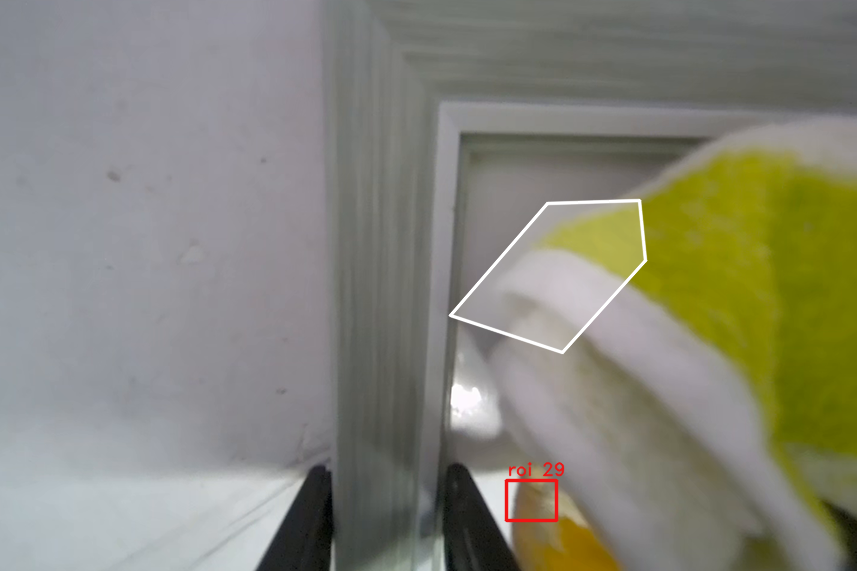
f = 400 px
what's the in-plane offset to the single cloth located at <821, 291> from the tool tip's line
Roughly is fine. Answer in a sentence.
Shift it 61 mm to the right and 58 mm up.

